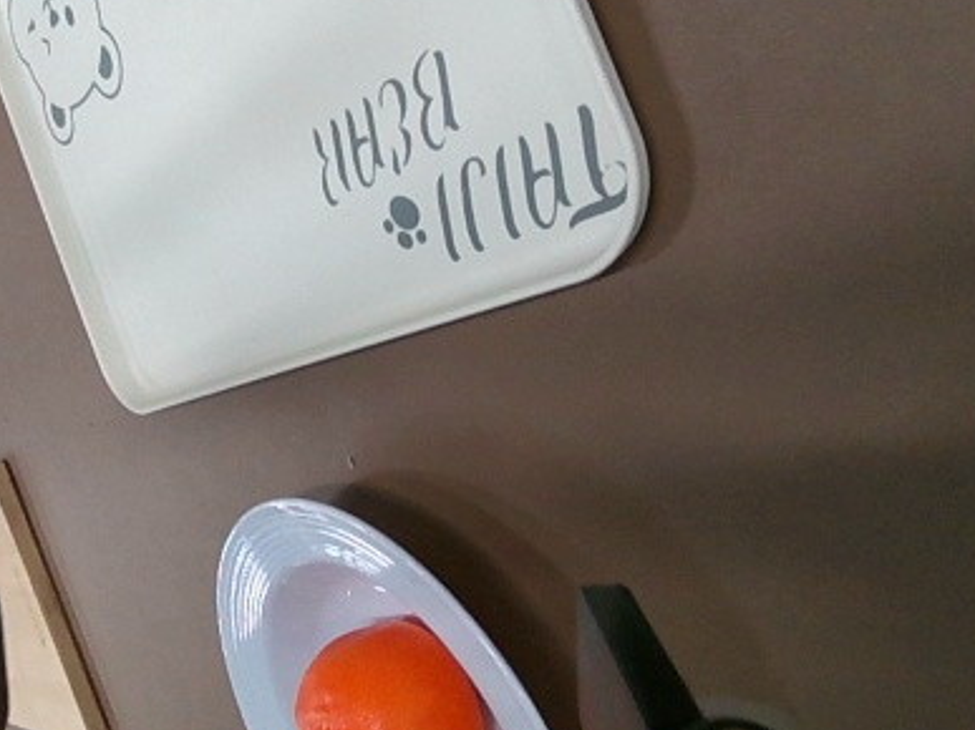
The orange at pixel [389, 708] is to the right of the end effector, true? yes
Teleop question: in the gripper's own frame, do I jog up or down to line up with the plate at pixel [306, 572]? down
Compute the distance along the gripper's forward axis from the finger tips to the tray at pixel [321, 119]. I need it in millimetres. 213 millimetres
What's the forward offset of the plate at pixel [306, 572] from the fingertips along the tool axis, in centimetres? 24.4 centimetres
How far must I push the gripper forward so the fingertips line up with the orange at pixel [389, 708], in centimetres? 17.8 centimetres
